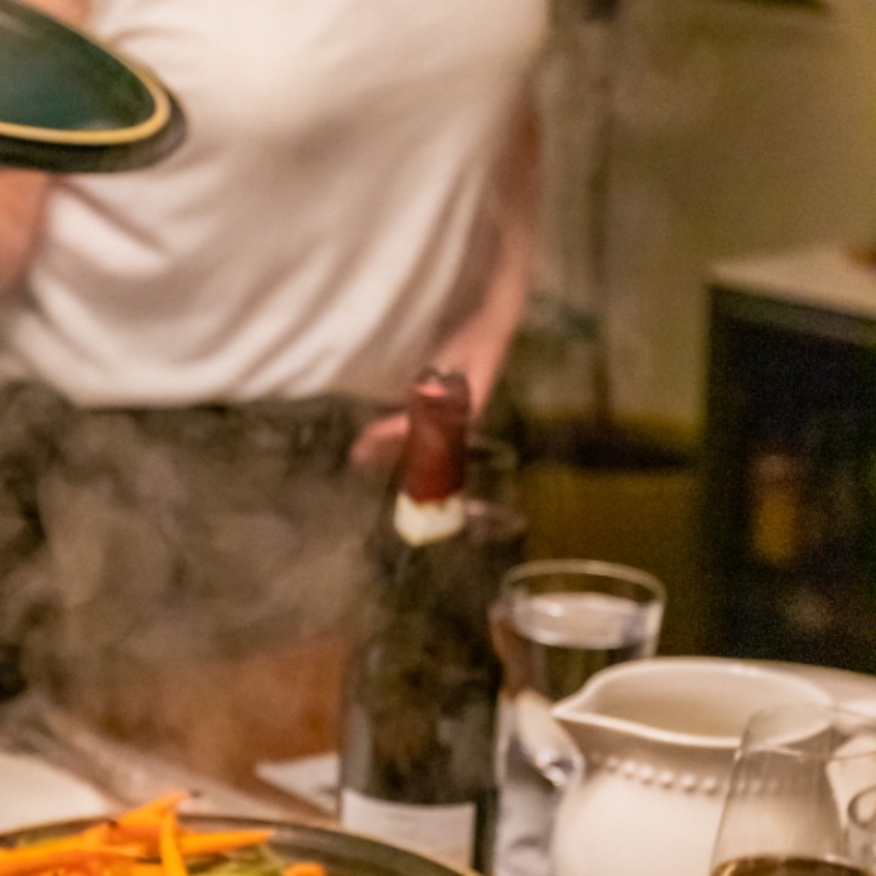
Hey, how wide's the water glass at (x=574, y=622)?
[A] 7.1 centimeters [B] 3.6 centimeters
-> [A] 7.1 centimeters
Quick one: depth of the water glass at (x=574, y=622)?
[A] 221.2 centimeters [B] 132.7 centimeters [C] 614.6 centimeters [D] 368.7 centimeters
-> [B] 132.7 centimeters
